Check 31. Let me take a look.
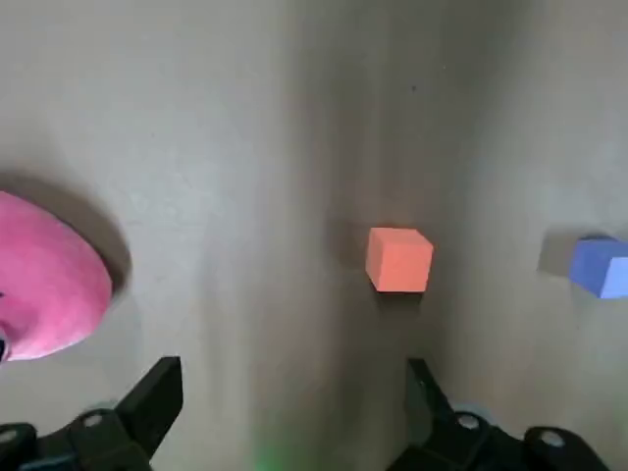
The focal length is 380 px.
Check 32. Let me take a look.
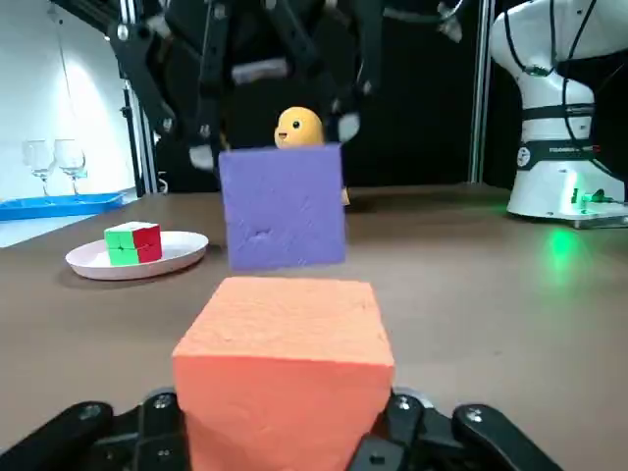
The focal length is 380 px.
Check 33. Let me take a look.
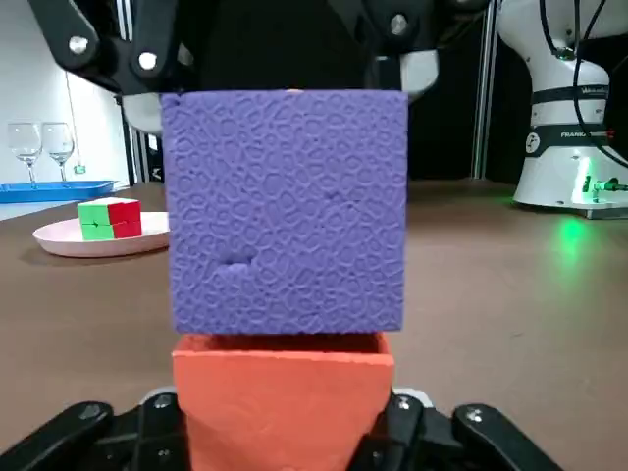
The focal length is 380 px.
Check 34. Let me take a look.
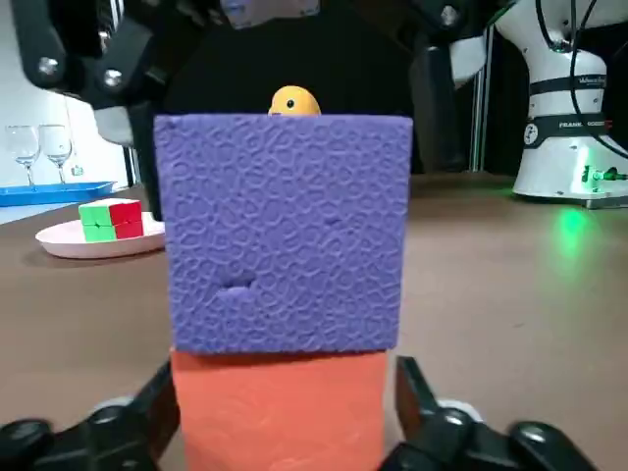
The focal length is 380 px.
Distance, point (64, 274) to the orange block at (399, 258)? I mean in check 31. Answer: roughly 0.355 m
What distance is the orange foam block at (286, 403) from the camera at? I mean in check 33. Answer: roughly 0.101 m
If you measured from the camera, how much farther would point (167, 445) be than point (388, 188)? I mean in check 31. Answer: roughly 0.110 m
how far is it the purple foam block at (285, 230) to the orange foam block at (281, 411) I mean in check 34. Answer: roughly 0.053 m
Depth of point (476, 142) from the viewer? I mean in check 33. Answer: roughly 1.320 m
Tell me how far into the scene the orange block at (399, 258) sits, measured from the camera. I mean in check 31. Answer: roughly 0.439 m
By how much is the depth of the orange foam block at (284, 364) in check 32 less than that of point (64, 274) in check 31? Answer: 0.279 m
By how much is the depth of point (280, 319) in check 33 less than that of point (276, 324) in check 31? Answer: 0.433 m
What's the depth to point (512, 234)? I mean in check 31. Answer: roughly 0.514 m
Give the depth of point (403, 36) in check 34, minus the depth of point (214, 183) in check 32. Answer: -1.188 m
